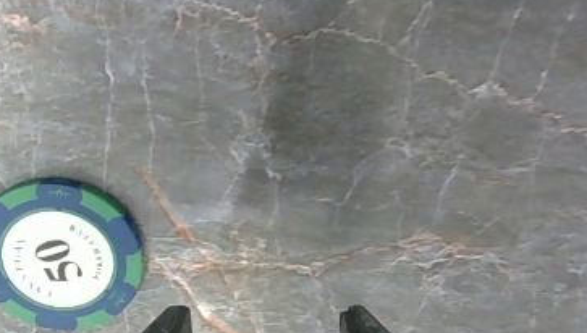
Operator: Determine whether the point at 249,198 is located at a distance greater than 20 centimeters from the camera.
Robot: No
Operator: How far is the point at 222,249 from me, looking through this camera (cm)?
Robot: 16.8 centimeters
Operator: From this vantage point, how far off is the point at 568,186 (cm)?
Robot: 16.8 centimeters
